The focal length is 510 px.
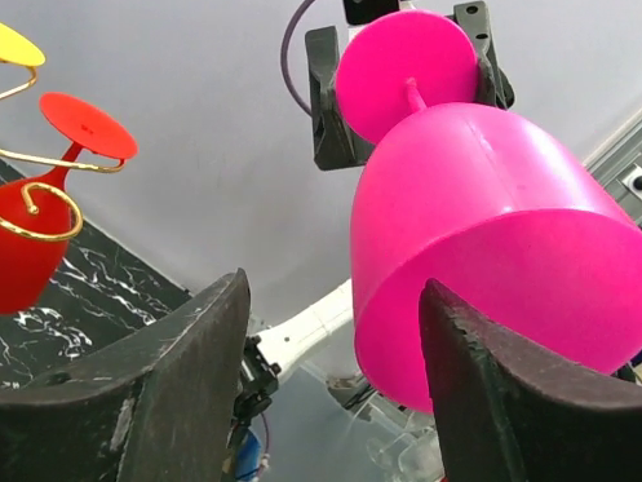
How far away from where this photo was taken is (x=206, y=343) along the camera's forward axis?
0.11 metres

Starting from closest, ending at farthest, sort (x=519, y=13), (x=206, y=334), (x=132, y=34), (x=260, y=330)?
(x=206, y=334) < (x=519, y=13) < (x=132, y=34) < (x=260, y=330)

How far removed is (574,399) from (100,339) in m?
0.73

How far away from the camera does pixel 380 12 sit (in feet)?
1.21

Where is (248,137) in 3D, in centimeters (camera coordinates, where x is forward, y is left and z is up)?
(82.3, 11.7, 16.9)

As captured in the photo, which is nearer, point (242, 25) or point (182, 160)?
point (242, 25)

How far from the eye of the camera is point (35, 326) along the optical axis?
2.107 ft

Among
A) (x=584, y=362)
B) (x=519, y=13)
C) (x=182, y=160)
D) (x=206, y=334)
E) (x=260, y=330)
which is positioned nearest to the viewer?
(x=206, y=334)

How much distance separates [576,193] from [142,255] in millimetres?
852

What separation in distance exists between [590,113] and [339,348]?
1.968ft

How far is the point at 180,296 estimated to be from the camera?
87.8 cm

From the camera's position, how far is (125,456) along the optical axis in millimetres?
69

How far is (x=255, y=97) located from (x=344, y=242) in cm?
28.6

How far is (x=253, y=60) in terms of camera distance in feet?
2.53

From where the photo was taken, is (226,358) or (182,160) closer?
(226,358)

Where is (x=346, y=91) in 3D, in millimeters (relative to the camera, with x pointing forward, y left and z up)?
(257, -13, 77)

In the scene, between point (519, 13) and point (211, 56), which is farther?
point (211, 56)

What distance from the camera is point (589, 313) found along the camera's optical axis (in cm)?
14.1

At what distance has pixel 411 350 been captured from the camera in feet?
0.50

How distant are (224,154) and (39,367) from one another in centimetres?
41.1

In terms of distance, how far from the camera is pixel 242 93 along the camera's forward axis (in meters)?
0.79

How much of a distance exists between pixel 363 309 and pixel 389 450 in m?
0.89

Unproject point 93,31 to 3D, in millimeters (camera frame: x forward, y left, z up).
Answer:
(780, 354, 326)
